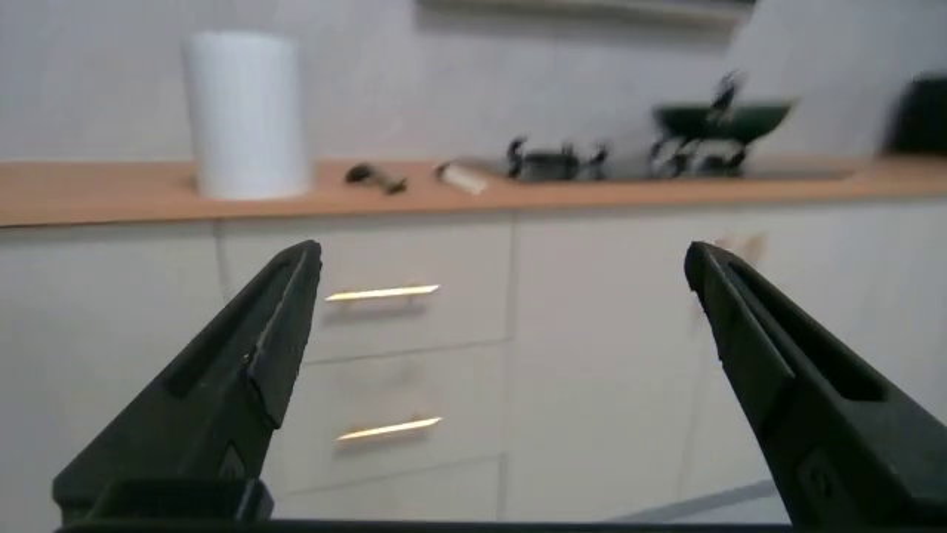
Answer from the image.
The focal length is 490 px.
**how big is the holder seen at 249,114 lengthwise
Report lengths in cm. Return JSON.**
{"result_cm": 19.0}

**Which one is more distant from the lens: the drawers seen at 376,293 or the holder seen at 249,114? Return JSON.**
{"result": "drawers"}

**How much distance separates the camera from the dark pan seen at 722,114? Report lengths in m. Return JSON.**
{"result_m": 0.851}

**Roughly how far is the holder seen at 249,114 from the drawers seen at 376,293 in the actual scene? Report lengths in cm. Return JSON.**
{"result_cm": 26.9}

